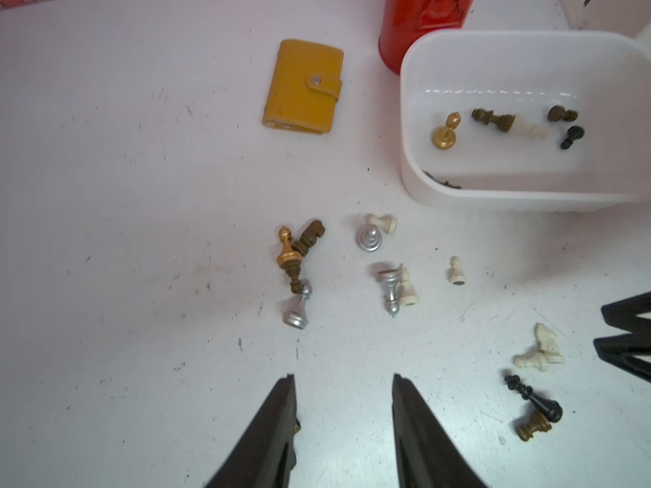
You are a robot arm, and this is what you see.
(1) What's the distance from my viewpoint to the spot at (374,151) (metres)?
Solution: 0.305 m
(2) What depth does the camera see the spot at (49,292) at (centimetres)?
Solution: 29.6 cm
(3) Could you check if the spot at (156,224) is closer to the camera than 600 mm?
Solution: yes
